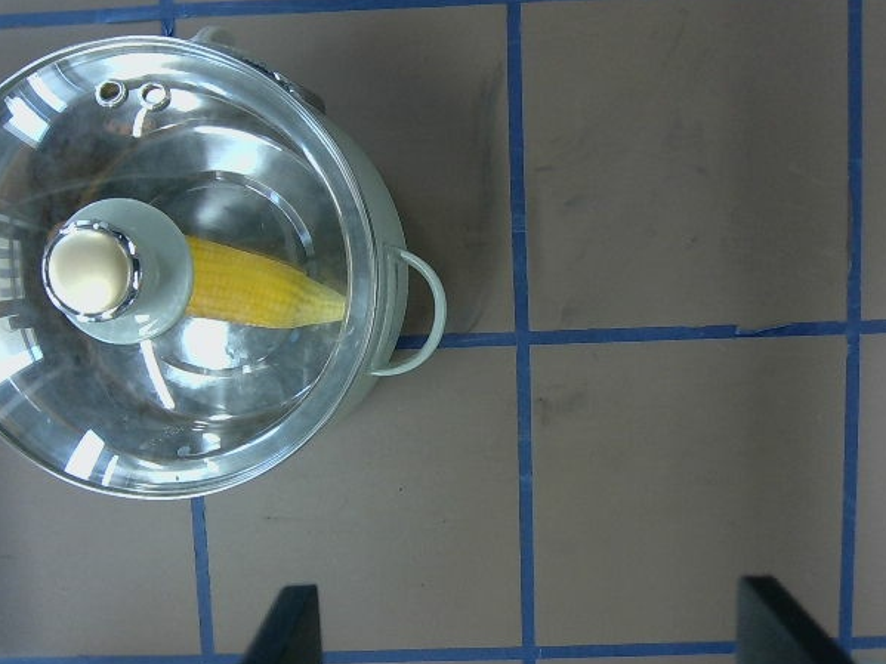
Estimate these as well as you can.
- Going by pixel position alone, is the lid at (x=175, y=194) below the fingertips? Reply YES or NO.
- NO.
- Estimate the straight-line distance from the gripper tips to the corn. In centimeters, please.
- About 27.5cm.
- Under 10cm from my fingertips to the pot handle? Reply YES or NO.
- NO.
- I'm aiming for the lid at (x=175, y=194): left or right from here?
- Left.
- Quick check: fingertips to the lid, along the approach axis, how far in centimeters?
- About 24.2cm.
